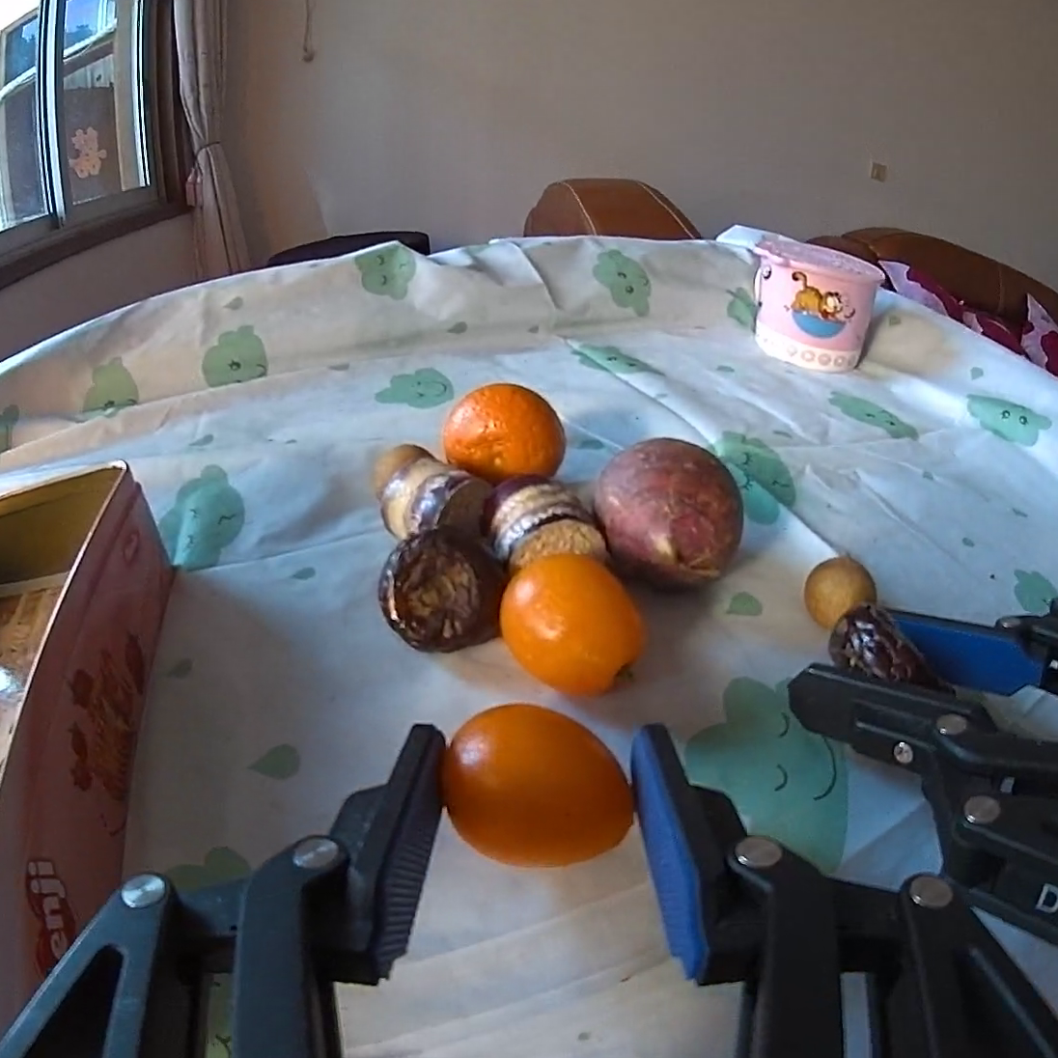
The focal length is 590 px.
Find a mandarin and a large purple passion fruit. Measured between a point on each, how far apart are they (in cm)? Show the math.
Mandarin: at (501, 435), depth: about 20.5 cm
Large purple passion fruit: at (670, 514), depth: about 16.5 cm
Difference across the image: about 6.1 cm
Depth difference = 20.5 - 16.5 = 4.0 cm
Total distance = sqrt(difference across the image^2 + depth difference^2) = sqrt(6.1^2 + 4.0^2) = 7.3 cm
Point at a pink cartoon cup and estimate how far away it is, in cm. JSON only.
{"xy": [811, 313], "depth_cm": 34.9}
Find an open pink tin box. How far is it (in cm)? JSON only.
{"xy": [73, 664], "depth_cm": 11.4}
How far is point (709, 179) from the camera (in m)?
1.951
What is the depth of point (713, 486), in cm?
16.8
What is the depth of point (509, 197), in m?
1.995
